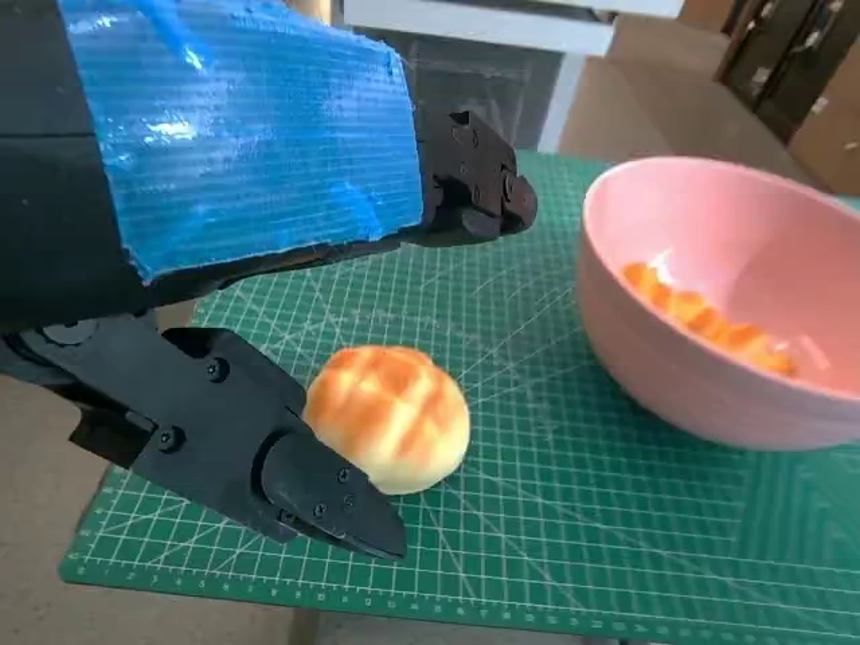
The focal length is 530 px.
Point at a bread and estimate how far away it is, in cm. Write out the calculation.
Pixel: (383, 406)
Opposite edges: (329, 361), (457, 467)
Span in the image = √((457 - 329)² + (467 - 361)²) = 166 px
Physical span ≈ 7.7 cm
Depth = focal length · physical span / span in the image = 530 · 7.7 / 166 = 24.6 cm
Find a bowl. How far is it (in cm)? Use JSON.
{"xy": [742, 235], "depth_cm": 33.7}
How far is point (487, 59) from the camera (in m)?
1.274
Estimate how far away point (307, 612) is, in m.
0.214
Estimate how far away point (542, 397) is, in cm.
30.5
